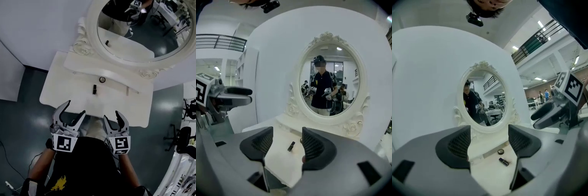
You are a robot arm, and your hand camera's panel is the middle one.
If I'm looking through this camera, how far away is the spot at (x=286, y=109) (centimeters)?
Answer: About 58.6 centimeters.
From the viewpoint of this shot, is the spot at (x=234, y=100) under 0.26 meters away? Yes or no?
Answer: yes
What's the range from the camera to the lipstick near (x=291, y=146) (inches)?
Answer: The depth is 13.0 inches.
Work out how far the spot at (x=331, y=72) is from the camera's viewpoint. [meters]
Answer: Looks like 0.398 meters.
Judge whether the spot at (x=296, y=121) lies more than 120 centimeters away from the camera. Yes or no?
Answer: no
